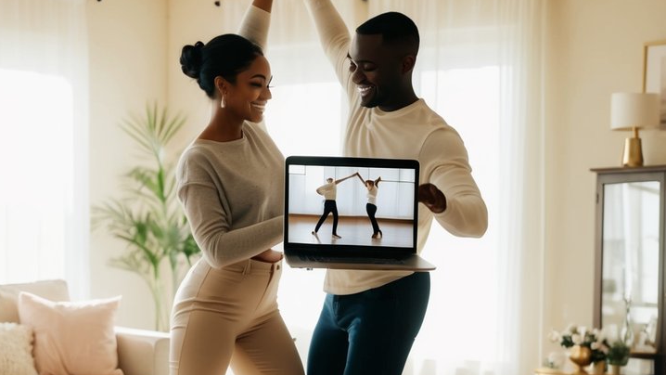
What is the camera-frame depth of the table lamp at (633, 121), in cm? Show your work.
Opposite edges: (634, 92), (634, 167)
Physical size across the view ≈ 33.7 cm
Apparent size = 167 - 92 = 75 px
Focal length ≈ 1170 px
Depth = focal length · physical size / apparent size = 1170 · 33.7 / 75 = 525.7 cm
